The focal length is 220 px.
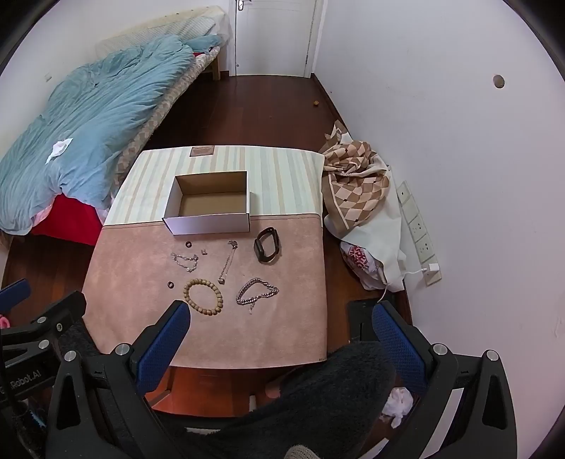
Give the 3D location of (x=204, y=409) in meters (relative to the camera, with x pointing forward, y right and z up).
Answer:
(0.593, -0.283, -0.632)

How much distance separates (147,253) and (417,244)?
0.900 meters

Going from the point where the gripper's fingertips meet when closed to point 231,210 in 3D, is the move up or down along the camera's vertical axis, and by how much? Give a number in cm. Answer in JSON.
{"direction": "up", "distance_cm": 10.5}

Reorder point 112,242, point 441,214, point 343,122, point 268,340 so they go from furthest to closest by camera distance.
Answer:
point 343,122, point 441,214, point 112,242, point 268,340

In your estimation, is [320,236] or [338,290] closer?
[320,236]

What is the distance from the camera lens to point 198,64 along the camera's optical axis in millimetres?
1091

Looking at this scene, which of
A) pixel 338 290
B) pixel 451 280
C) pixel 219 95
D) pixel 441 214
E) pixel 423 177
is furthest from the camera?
pixel 219 95

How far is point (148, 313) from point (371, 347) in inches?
17.20

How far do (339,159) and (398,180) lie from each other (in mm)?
288

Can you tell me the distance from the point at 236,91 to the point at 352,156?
152.6 centimetres

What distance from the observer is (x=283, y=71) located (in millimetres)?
1948

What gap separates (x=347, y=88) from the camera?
4.061 feet

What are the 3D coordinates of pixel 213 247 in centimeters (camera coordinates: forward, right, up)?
(44.7, -14.3, -1.6)

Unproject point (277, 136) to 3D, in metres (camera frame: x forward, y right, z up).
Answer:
(1.358, -0.023, 0.701)

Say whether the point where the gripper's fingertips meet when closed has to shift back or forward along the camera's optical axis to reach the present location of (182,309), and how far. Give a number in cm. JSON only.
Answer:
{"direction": "back", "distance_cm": 3.0}

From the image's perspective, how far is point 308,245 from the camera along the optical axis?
1.538ft

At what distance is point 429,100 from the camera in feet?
1.771

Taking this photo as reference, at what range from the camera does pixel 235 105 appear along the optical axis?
5.071 ft

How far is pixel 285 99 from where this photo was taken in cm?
167.0

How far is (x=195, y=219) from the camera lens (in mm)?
407

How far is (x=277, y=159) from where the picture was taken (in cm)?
59.3

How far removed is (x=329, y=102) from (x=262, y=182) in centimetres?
156.5

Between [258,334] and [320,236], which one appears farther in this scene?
[320,236]

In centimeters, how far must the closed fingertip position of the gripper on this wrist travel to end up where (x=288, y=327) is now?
28.3

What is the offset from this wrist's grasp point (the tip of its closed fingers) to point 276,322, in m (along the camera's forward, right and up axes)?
(0.256, -0.009, -0.117)

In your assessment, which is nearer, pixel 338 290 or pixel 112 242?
pixel 112 242

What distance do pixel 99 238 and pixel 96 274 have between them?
0.102m
